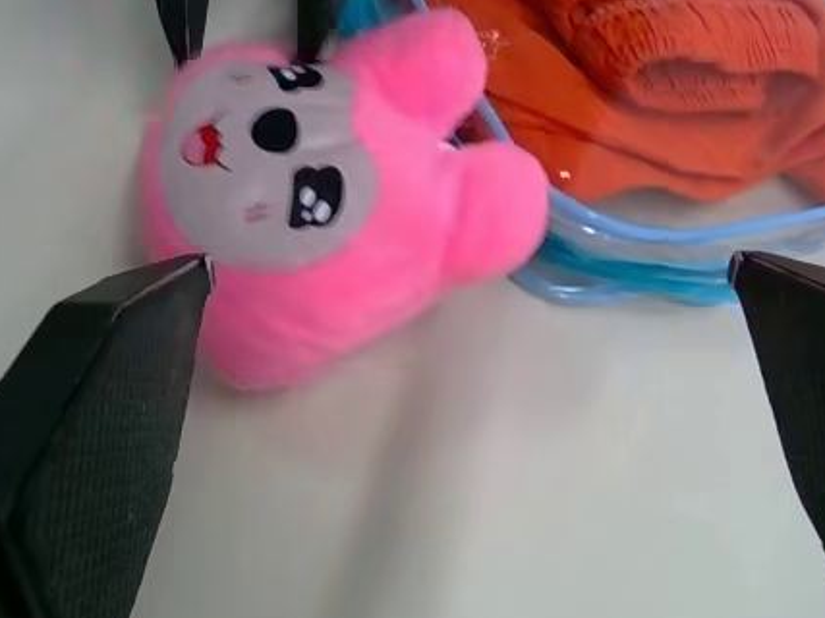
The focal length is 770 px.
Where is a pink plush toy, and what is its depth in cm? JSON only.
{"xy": [329, 199], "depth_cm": 16.5}
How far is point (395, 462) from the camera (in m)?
0.194
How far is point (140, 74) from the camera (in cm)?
23.4
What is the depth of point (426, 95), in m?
0.180
